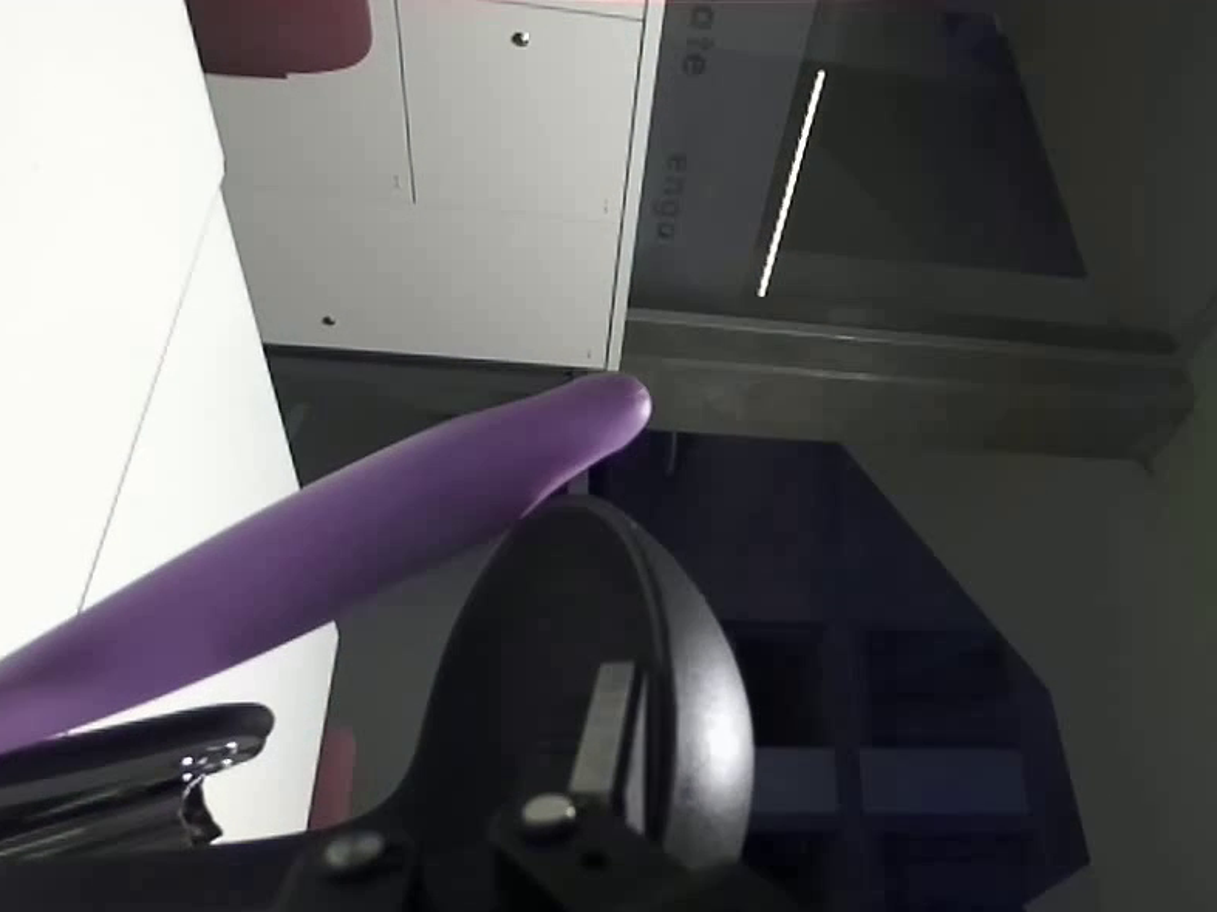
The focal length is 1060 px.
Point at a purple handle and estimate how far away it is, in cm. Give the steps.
Location: (429, 496)
Opposite edges: (251, 517), (309, 629)
Apparent size = √((309 - 251)² + (629 - 517)²) = 126 px
Actual size ≈ 2.3 cm
Distance from the camera = focal length × actual size / apparent size = 1060 × 2.3 / 126 = 19.3 cm
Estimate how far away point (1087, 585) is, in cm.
357.8
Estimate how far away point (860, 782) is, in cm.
373.0
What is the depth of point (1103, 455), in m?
3.275
